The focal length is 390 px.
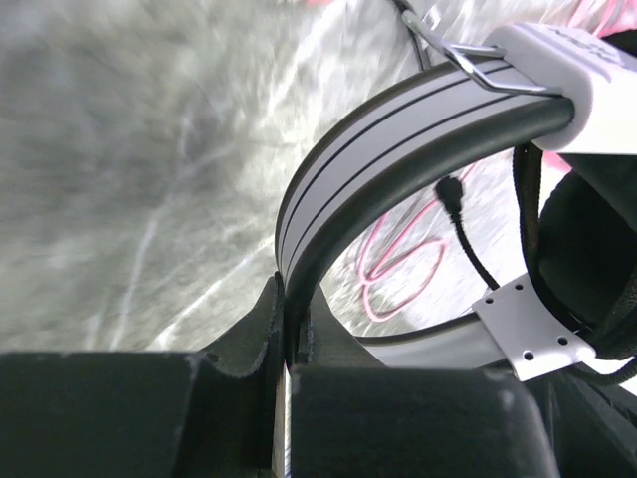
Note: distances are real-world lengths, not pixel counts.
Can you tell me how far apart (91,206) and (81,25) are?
6.0 centimetres

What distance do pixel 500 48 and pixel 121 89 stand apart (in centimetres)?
11.7

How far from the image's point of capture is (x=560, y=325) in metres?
0.193

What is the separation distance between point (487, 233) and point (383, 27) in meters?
0.442

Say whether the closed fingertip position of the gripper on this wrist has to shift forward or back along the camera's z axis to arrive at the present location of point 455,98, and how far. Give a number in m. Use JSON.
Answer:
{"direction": "back", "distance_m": 0.059}

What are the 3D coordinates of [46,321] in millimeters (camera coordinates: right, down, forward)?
(-108, 32, 154)

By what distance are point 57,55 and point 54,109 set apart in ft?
0.052

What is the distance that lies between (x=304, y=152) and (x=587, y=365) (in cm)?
18.0

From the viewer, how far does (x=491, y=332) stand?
0.205 meters

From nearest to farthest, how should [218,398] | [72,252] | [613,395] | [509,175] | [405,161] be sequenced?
[218,398] < [405,161] < [72,252] < [613,395] < [509,175]

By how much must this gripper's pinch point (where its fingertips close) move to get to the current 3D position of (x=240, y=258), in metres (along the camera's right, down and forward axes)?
(-0.037, -0.008, 0.068)

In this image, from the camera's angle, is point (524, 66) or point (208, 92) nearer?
point (524, 66)

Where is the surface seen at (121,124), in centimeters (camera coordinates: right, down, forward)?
(-6.9, -4.1, 13.6)

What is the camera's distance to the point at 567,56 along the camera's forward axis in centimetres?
8.5

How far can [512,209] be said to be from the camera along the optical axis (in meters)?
0.606

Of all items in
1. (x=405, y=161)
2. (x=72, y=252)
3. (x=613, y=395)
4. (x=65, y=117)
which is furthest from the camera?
(x=613, y=395)

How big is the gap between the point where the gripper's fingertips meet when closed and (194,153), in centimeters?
7.2

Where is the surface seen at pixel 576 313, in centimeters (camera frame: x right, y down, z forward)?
(12.3, 3.4, 18.3)

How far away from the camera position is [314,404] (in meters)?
0.033

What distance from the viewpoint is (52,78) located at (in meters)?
0.115

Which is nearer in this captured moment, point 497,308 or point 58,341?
point 58,341

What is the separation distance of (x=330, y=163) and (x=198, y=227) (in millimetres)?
102

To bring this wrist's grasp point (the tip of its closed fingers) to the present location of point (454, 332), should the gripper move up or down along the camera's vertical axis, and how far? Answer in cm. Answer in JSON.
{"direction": "down", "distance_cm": 3.3}

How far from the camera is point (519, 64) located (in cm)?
9.5

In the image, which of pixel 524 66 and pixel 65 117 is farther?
pixel 65 117

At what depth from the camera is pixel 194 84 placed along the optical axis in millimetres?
147

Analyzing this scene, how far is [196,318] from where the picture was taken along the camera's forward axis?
218 millimetres
